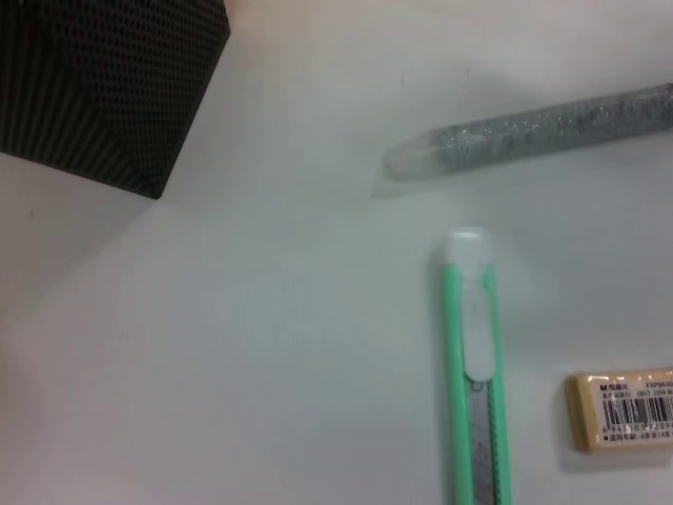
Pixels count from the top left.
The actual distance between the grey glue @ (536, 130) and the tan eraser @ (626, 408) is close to 0.089 meters.
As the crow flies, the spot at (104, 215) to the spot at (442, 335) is 0.117 meters.
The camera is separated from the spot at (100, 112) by 0.159 meters.
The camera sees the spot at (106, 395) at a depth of 0.196 meters.
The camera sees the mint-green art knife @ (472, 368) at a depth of 0.197 meters.
